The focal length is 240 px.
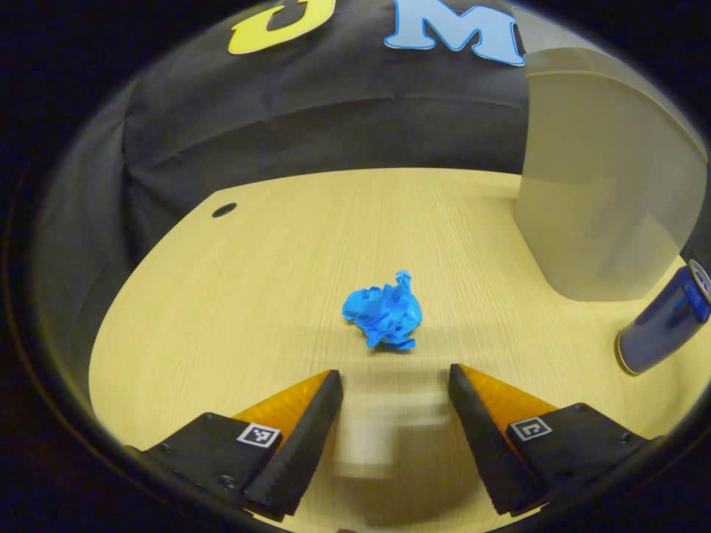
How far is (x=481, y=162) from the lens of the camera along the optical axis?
49.3cm

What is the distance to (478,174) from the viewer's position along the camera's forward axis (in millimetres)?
409

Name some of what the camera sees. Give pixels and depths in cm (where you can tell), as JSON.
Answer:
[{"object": "grey bin", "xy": [601, 200]}, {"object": "wooden desktop", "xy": [249, 281], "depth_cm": 24.2}, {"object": "dark blue pop can", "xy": [663, 320]}, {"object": "crumpled blue paper", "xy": [385, 312]}]

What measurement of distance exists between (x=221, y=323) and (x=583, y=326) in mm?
347

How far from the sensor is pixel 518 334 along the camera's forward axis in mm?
150

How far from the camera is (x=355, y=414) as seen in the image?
0.128m

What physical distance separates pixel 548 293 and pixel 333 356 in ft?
0.681

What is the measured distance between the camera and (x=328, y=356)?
165mm

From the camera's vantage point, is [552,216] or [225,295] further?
[225,295]

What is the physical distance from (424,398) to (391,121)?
0.585 m

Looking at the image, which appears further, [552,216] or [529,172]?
[529,172]

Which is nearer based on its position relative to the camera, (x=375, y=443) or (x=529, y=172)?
(x=375, y=443)

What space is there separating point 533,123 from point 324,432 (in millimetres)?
358

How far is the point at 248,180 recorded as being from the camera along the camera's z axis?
0.593m

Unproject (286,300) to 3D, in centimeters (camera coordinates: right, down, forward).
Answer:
(-6.5, 3.5, 21.4)

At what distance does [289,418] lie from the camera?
3.55 inches

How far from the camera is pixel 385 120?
45.2 cm

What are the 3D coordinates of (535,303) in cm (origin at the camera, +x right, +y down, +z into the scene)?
(16.1, 3.7, 16.7)
